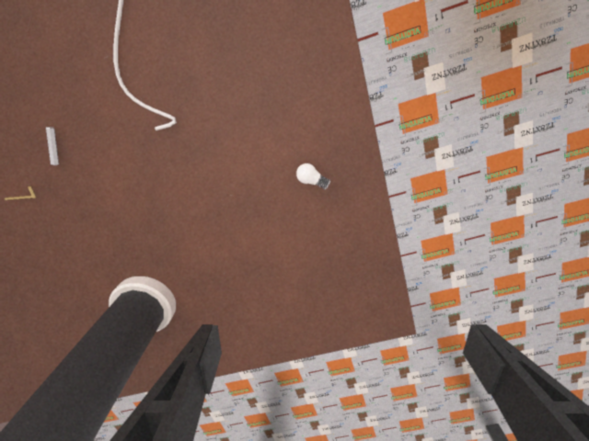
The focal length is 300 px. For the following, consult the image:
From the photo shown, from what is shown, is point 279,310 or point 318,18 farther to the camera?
point 279,310

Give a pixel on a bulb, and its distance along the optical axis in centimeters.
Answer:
(311, 176), 34.9 centimeters

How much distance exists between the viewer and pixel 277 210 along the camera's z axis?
1.280 ft

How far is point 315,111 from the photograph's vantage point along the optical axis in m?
0.34

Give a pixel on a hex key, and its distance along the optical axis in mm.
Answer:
[23,197], 386 mm

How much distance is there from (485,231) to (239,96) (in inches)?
47.74

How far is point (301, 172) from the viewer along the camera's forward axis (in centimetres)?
34.8

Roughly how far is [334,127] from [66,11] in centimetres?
30.2

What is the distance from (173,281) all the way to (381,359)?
1354 mm

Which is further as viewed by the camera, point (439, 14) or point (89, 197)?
point (439, 14)

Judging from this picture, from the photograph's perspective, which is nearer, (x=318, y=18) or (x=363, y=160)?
(x=318, y=18)

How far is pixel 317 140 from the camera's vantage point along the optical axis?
35.4 centimetres

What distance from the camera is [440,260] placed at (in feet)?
4.13

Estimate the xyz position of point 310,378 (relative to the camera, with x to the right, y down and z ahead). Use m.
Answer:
(0.083, 0.818, 1.549)

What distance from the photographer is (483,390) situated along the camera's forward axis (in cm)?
155.8

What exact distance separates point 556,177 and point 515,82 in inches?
15.82

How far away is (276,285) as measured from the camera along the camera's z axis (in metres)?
0.44

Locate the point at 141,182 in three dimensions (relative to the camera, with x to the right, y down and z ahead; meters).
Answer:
(-0.193, -0.048, 0.378)

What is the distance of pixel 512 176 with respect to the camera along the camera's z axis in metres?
1.11
